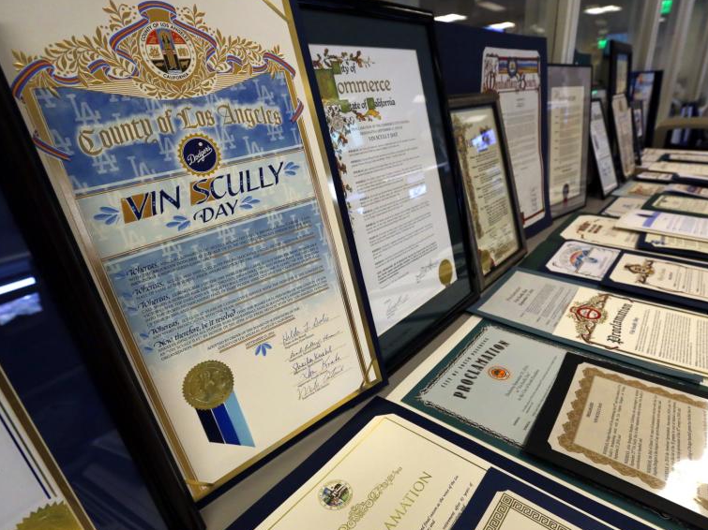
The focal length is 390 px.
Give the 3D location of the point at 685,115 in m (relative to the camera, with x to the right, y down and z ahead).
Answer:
(2.77, -1.24, 3.14)

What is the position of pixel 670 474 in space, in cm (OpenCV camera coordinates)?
(35, 23, 41)

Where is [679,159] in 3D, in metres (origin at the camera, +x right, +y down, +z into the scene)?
(1.64, -0.53, 1.89)

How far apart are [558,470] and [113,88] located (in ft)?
1.99

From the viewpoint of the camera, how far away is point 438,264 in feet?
2.29

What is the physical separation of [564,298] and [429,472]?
510 mm

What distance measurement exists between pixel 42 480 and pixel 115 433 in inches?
2.2

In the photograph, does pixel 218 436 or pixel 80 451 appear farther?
pixel 218 436

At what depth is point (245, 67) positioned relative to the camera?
0.43 metres

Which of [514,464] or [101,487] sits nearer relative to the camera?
[101,487]

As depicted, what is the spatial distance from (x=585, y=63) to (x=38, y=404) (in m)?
1.82

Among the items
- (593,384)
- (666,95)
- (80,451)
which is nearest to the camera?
(80,451)

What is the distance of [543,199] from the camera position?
1.12 meters

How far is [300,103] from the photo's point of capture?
1.57ft

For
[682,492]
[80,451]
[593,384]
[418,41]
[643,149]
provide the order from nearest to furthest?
[80,451] → [682,492] → [593,384] → [418,41] → [643,149]

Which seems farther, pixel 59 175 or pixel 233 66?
pixel 233 66

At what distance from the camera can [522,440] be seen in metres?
0.48

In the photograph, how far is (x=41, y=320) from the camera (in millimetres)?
309

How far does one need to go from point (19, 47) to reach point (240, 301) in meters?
0.27

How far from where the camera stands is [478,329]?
70cm

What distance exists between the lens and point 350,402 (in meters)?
0.54

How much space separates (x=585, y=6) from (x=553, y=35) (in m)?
0.34

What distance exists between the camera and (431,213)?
69 cm
